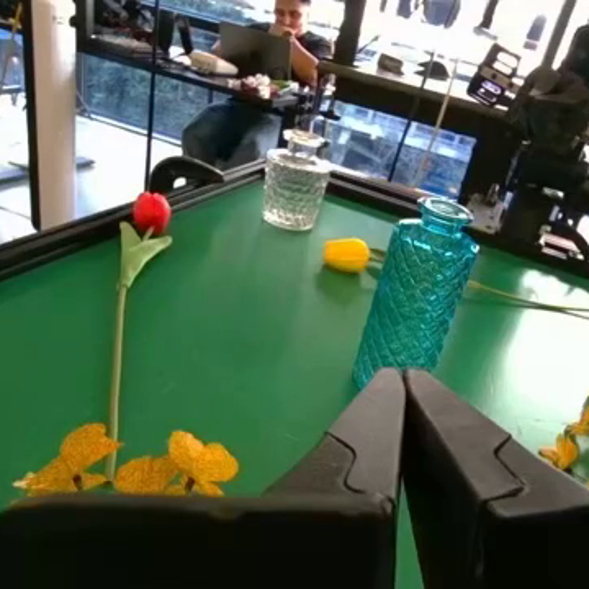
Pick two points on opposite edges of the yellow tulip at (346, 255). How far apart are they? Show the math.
Actual size ≈ 4.8 cm
Edges: (324, 255), (370, 255)
Size in pixels = 370 - 324 = 46 px
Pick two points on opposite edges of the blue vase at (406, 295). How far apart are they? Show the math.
Actual size ≈ 5.3 cm
Edges: (378, 286), (454, 311)
Size in pixels = sqrt((454 - 378)^2 + (311 - 286)^2) = 80 px
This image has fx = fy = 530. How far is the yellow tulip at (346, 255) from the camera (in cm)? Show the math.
Distance from the camera = focal length * actual size / size in pixels = 530 * 4.8 / 46 = 55.3 cm
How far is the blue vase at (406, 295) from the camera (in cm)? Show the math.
Distance from the camera = focal length * actual size / size in pixels = 530 * 5.3 / 80 = 35.1 cm
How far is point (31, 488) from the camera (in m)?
0.24
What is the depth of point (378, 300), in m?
0.36
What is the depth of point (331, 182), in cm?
77.5
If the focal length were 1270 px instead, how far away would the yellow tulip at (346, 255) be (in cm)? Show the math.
Distance from the camera = focal length * actual size / size in pixels = 1270 * 4.8 / 46 = 132.5 cm
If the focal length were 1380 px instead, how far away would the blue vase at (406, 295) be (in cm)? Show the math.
Distance from the camera = focal length * actual size / size in pixels = 1380 * 5.3 / 80 = 91.4 cm
